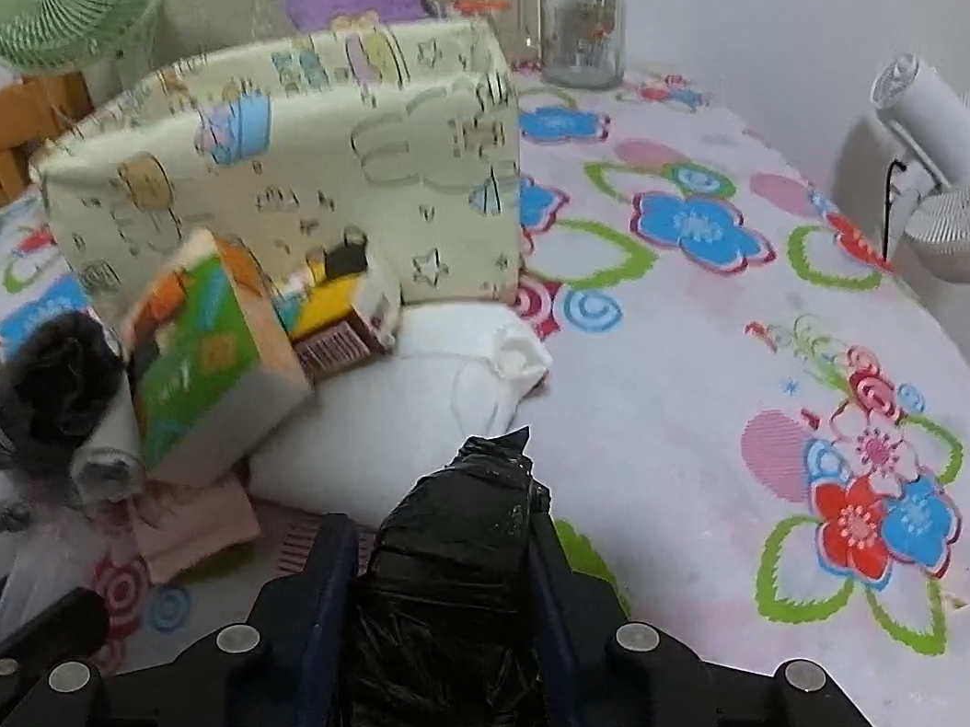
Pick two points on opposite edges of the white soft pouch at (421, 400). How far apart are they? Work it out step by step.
Real size ≈ 9.6 cm
Edge pixels: (300, 507), (516, 317)
Apparent size = √((516 − 300)² + (507 − 317)²) = 288 px
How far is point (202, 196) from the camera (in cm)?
18.9
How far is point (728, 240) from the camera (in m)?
0.267
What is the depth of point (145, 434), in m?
0.158
